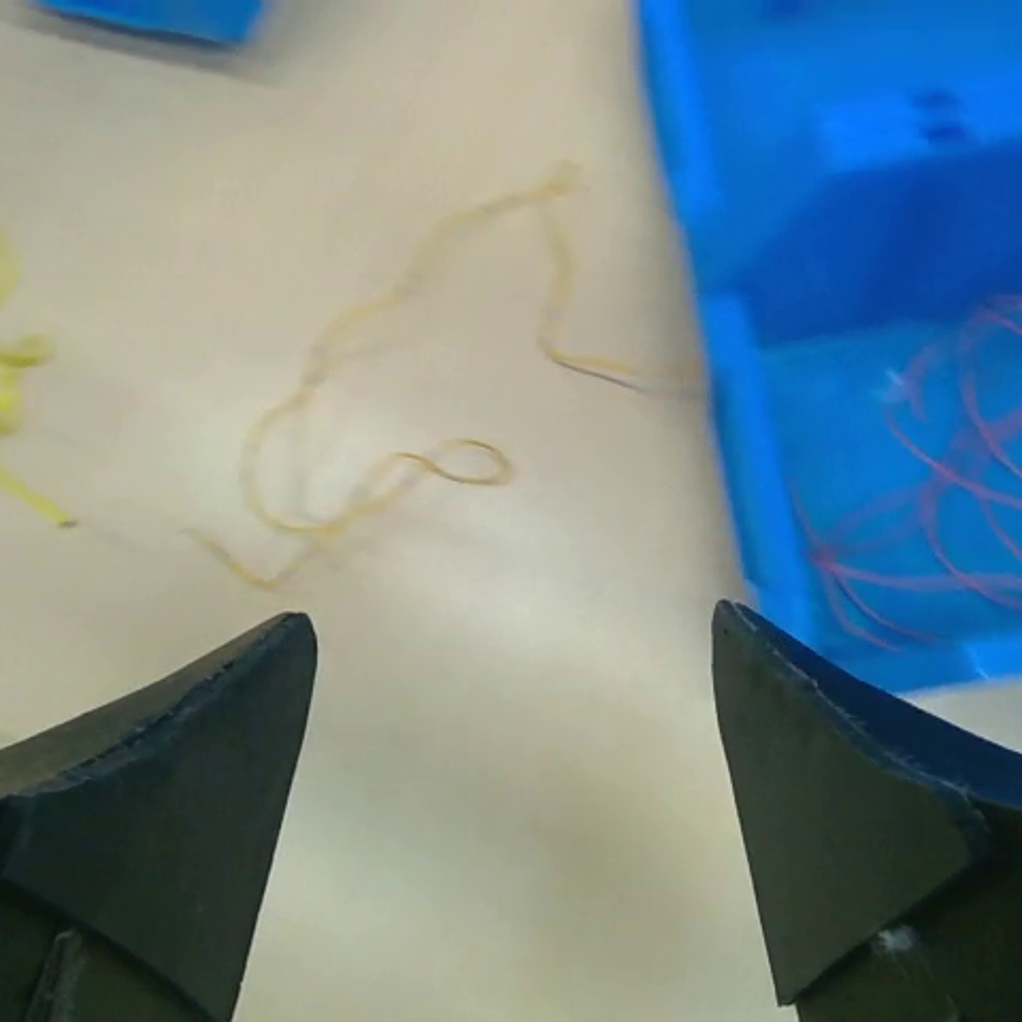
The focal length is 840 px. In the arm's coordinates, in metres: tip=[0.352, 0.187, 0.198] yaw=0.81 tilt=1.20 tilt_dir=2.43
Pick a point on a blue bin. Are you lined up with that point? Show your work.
Blue bin: pixel (888, 165)
Spot straight below the gripper: (595, 715)
Error right in the picture ≈ 0.095 m
Error up in the picture ≈ 0.132 m
Picture right, in the arm's axes = (cos(yaw), sin(yaw)) = (cos(0.81), sin(0.81)) = (0.689, 0.724)
Picture up, in the arm's axes = (-sin(yaw), cos(yaw)) = (-0.724, 0.689)
Move = error right · picture right + error up · picture up = 0.095 · (0.689, 0.724) + 0.132 · (-0.724, 0.689) = (-0.030, 0.160) m
New position = tip + move = (0.352, 0.187) + (-0.030, 0.160) = (0.322, 0.347) m
Length of the move = √((-0.030)² + 0.160²) = 0.163 m
Lined up (within 0.02 m)? 0.163 ≥ 0.02, so no
